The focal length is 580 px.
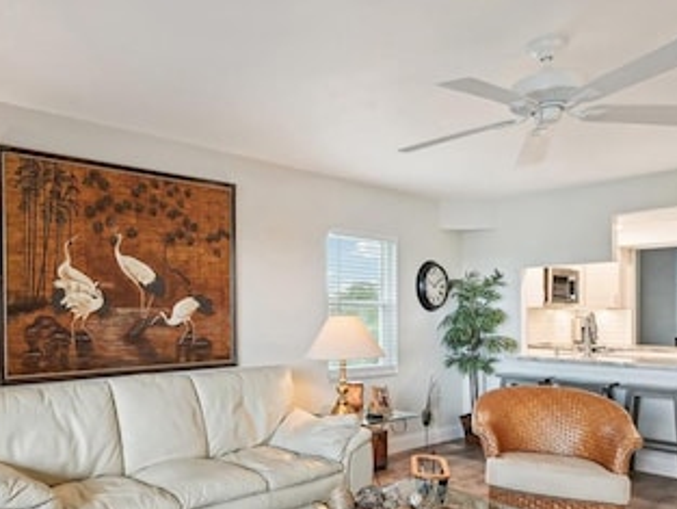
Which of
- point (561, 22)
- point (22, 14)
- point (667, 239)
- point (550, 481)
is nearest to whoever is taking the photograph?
point (22, 14)

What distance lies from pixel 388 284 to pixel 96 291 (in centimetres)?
299

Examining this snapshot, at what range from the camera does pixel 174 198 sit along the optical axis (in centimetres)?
373

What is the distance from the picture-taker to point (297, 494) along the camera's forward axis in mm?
2936

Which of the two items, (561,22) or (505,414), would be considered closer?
(561,22)

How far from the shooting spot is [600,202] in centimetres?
580

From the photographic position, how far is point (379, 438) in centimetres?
467

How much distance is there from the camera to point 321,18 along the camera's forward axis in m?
2.41

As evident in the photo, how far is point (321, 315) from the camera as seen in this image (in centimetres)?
474

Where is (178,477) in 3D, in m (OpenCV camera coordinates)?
(-0.78, 1.09, 2.62)

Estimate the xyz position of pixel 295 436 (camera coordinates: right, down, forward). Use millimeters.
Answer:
(-278, 1118, 3434)

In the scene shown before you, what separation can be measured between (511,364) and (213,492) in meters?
3.45

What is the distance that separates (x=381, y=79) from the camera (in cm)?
304

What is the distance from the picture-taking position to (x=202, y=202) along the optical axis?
154 inches

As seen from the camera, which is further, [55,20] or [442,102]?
[442,102]

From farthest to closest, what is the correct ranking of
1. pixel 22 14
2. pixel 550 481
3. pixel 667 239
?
pixel 667 239 > pixel 550 481 > pixel 22 14

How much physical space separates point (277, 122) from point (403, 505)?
2.36 m

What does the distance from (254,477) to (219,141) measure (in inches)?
86.9

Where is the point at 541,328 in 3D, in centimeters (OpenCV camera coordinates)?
(201, 79, 627)

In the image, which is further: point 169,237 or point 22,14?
point 169,237

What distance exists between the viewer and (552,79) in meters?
2.75

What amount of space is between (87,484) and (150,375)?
33.2 inches

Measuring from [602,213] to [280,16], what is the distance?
4.31m
